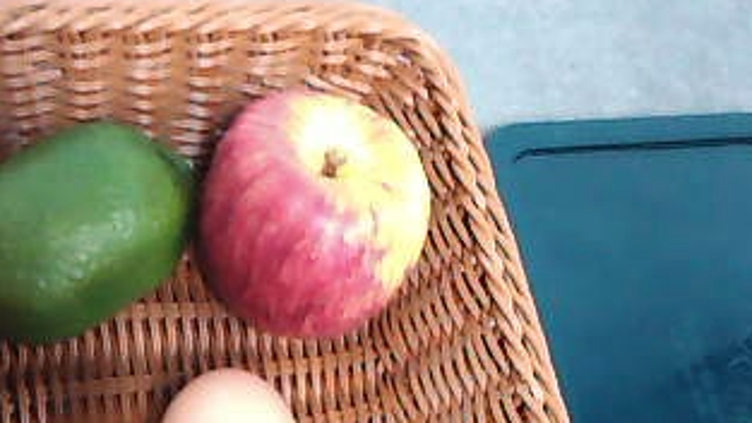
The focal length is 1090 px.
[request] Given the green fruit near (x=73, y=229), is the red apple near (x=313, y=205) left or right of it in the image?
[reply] right
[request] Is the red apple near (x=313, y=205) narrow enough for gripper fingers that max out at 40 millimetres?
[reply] no
